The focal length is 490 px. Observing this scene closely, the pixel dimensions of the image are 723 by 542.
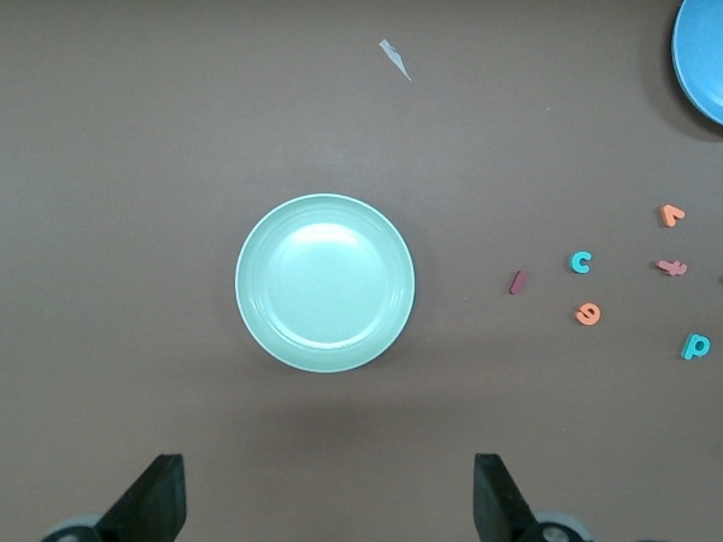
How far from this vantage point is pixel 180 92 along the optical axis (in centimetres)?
55.1

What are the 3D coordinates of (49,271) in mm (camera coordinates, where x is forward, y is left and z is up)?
(558, 358, 0)

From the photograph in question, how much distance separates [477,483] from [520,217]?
45.8cm

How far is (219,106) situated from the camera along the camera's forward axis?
55.2 cm

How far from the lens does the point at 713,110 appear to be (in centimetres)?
54.9

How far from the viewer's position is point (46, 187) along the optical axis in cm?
55.4

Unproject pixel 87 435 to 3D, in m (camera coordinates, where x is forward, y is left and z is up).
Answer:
(0.567, 0.321, -0.193)

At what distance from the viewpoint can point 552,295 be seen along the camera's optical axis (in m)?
0.567

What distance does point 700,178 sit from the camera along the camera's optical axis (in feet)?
1.846

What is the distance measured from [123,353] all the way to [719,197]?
28.13 inches

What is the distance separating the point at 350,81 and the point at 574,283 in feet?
1.133

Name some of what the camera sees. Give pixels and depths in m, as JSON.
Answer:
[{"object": "blue plate", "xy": [722, 48], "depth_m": 0.555}, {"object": "green plate", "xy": [324, 284], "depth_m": 0.557}]

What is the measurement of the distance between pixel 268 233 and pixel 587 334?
38.5 centimetres

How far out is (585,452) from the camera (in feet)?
1.887

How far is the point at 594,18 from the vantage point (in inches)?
21.79
